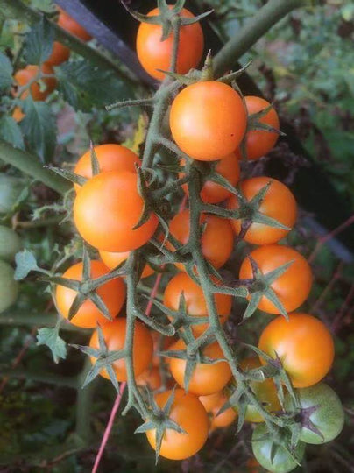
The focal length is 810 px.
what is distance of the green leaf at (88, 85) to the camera 37.6 cm
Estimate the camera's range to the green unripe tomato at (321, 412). 31.4 cm
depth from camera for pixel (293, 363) 30.6 cm
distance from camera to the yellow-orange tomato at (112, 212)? 26.3 cm
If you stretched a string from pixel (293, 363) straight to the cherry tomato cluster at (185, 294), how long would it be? 4.8 cm
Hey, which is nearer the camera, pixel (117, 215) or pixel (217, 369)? pixel (117, 215)
